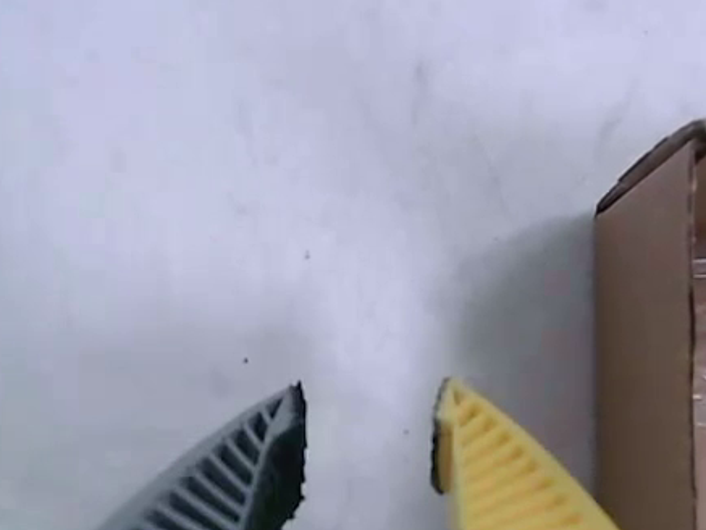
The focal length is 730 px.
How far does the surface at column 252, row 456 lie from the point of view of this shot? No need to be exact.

0.12 m

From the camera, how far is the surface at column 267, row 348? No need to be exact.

0.15 m

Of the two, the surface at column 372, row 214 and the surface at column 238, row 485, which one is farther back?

the surface at column 372, row 214

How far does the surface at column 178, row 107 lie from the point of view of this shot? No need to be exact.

0.16 m

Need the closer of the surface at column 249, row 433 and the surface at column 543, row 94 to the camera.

the surface at column 249, row 433

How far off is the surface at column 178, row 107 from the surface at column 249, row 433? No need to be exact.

0.08 m

